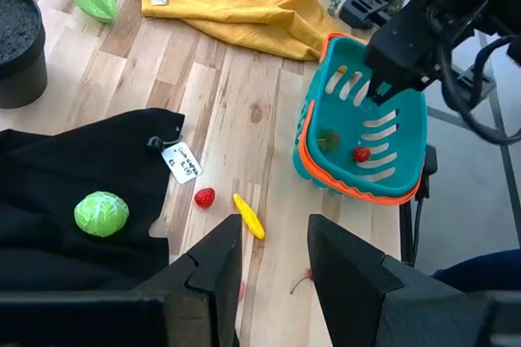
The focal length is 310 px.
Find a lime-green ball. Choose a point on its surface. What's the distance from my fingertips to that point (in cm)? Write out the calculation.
Where the fingertips would meet: at (280, 230), depth ≈ 11.0 cm
Lime-green ball: at (100, 212), depth ≈ 31.9 cm
Ahead = object depth - fingertip depth = 31.9 - 11.0 = 20.9 cm
Right of the fingertips ≈ -16.5 cm
Down from the fingertips ≈ 1.8 cm
Total distance = √(ahead² + right² + down²) = √(20.9² + (-16.5)² + 1.8²) = 26.7 cm
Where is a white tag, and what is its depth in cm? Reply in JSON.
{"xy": [180, 163], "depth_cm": 40.7}
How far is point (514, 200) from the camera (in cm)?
182.4
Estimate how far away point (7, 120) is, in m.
0.365
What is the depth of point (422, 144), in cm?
40.6
